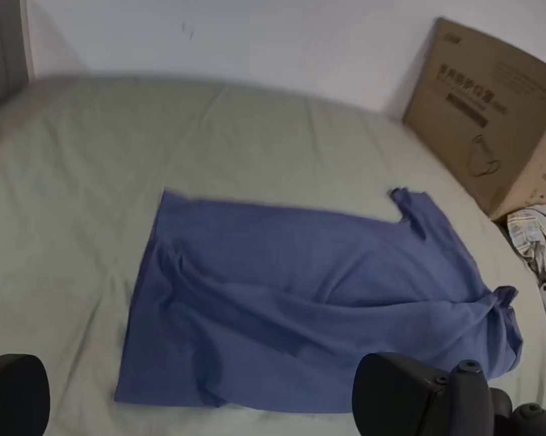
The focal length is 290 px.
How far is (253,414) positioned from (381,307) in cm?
21.0

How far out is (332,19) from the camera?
2.718ft

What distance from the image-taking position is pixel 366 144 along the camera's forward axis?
2.546 ft

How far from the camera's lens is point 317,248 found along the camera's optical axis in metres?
0.404

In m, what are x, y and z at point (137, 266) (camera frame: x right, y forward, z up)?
(-0.158, 0.306, -0.059)

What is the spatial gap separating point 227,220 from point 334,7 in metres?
0.871

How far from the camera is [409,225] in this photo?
522 millimetres

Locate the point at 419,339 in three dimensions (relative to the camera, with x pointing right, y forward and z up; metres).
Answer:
(0.209, 0.346, -0.162)

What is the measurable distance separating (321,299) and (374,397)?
10.75 inches

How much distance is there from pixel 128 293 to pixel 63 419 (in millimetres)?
155

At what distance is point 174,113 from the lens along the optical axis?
0.623 metres

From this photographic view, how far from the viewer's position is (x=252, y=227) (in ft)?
1.319

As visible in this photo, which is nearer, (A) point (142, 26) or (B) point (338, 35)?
(A) point (142, 26)

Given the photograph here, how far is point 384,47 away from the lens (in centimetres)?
92.3

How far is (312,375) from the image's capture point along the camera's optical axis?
270mm

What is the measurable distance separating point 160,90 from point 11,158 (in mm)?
472

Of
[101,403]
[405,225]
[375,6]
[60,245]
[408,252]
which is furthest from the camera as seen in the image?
[375,6]

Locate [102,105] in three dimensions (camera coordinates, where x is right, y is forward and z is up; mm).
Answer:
(-414, 586, 291)

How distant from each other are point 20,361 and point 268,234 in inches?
13.95

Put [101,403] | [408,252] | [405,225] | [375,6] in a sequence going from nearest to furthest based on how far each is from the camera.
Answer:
1. [101,403]
2. [408,252]
3. [405,225]
4. [375,6]

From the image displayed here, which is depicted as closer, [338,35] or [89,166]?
[89,166]

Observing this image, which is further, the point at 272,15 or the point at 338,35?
the point at 338,35

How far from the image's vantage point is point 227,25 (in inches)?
31.11
